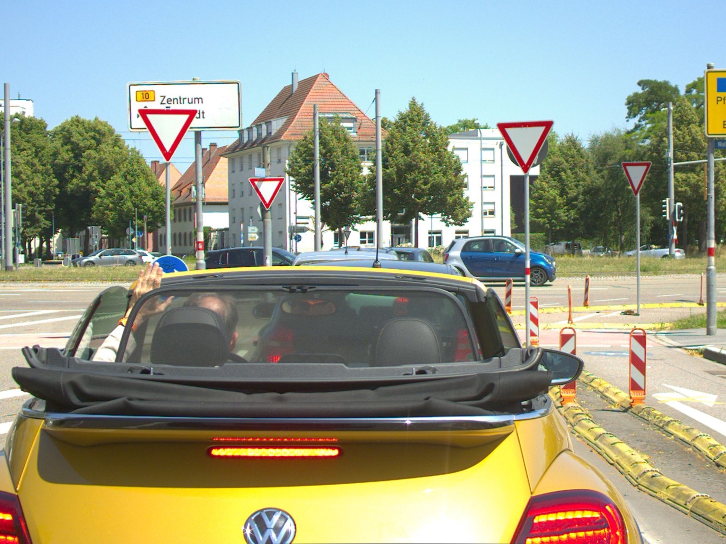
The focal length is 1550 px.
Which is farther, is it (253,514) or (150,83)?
(150,83)

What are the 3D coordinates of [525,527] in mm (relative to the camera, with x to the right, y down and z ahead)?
(363, 567, 3462)

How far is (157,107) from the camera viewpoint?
25372mm

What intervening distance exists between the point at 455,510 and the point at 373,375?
1.20 m

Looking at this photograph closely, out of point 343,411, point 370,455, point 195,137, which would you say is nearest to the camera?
point 370,455

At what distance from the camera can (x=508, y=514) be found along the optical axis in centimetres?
343

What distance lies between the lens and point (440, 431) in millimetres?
3613

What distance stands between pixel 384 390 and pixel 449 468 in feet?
1.36

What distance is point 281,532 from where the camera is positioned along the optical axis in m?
3.38

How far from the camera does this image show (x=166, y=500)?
11.2ft

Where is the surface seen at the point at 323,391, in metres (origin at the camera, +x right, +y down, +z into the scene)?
(-0.10, 0.29, 3.87)

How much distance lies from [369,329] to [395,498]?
1.27m

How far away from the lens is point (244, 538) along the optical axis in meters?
3.37

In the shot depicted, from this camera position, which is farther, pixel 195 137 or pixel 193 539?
pixel 195 137

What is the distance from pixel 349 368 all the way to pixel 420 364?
0.21 meters

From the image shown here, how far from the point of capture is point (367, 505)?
3.42 m

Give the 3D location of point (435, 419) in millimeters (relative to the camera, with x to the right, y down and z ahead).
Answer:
(171, 342, 3630)

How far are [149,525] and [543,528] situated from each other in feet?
2.95

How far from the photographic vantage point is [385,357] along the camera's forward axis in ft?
15.2

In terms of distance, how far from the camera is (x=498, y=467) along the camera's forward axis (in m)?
3.59

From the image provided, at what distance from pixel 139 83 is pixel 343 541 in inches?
881

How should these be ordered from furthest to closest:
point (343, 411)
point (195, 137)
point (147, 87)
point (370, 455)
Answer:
point (147, 87), point (195, 137), point (343, 411), point (370, 455)
